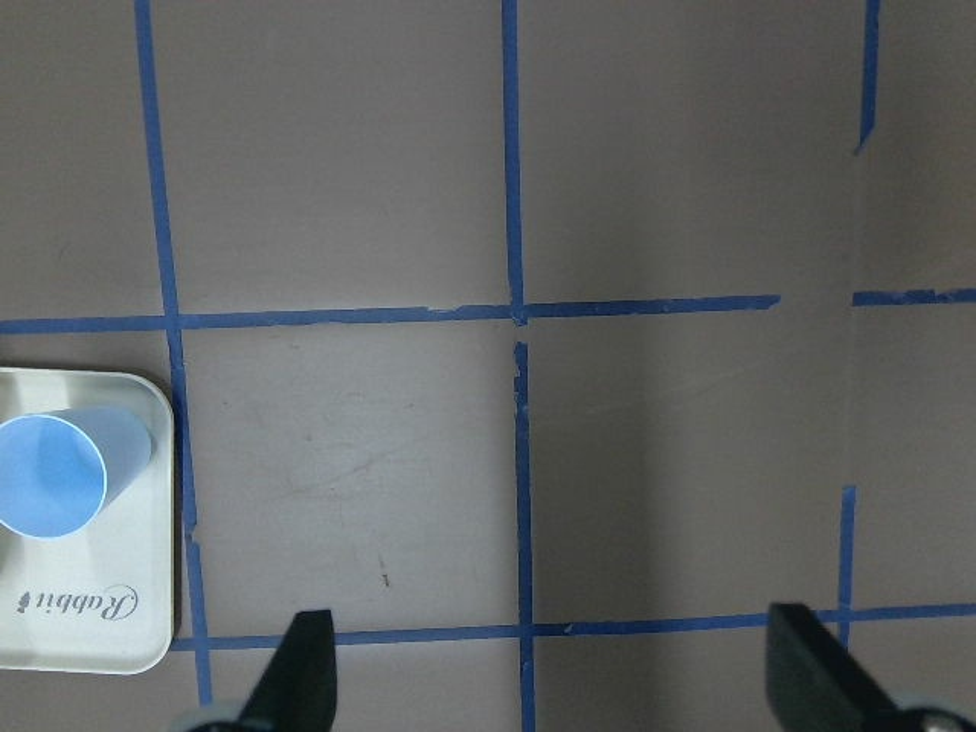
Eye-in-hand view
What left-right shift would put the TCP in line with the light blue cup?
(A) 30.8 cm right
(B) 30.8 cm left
(B) 30.8 cm left
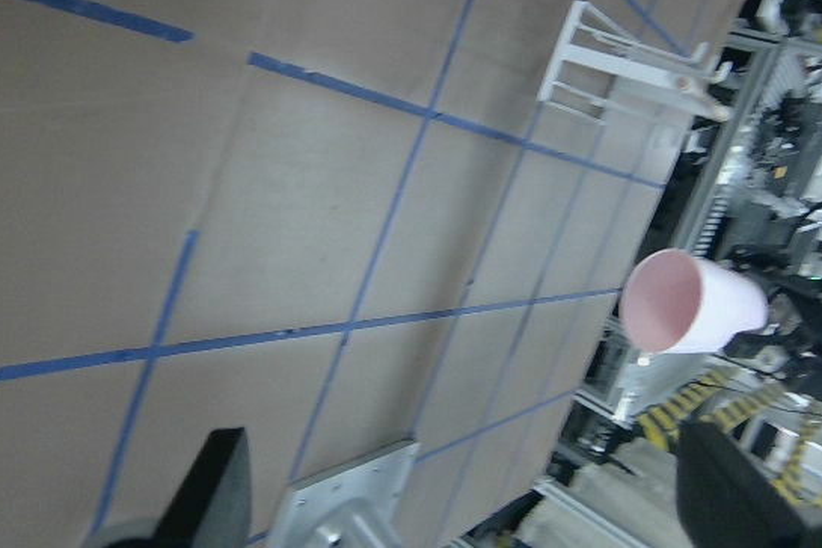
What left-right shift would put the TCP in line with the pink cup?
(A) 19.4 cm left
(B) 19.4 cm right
(B) 19.4 cm right
